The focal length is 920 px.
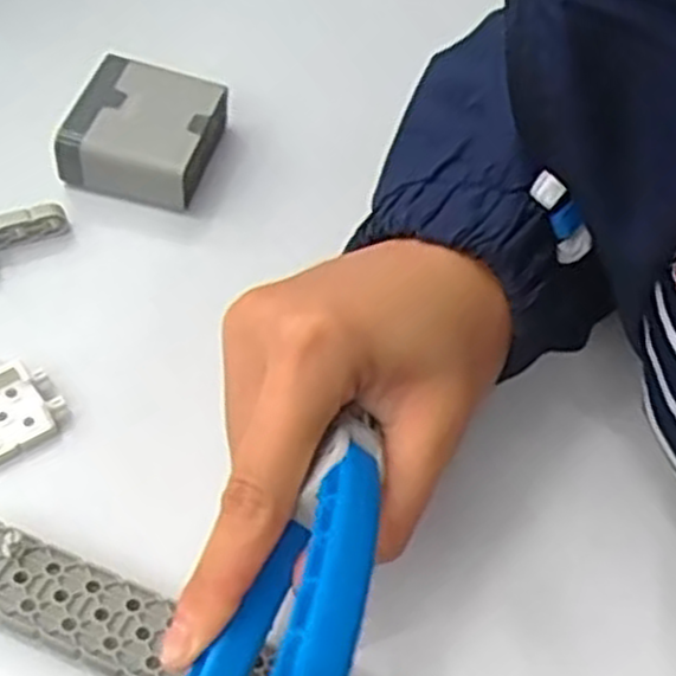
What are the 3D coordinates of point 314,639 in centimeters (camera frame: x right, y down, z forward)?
(-0.5, 6.0, 18.5)

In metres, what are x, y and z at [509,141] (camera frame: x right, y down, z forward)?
(0.051, -0.059, 0.278)

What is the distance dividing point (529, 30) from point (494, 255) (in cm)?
6.4

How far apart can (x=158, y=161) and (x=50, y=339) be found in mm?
77

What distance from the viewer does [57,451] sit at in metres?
0.30

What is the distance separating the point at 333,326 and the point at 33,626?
11.6 cm

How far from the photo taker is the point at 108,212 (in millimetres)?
350

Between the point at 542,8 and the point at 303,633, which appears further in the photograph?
the point at 542,8

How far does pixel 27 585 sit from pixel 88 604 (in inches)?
0.69

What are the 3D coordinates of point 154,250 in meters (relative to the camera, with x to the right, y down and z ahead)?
(-0.069, -0.033, 0.344)

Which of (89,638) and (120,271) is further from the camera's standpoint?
(120,271)

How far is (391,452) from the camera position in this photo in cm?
24.9

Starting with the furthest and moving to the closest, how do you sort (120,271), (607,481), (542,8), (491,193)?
(120,271), (607,481), (491,193), (542,8)

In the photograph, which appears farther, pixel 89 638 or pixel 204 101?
pixel 204 101

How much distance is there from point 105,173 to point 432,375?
162 mm

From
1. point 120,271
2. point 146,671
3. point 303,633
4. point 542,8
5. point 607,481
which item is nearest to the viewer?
point 303,633

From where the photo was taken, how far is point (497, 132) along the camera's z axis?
0.936ft

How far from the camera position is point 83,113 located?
1.128 ft

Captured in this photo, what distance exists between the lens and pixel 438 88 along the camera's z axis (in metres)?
0.33

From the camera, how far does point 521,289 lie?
0.875 feet

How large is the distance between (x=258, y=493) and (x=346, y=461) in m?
0.02

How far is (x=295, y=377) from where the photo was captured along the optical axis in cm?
23.0

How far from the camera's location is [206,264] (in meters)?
0.34
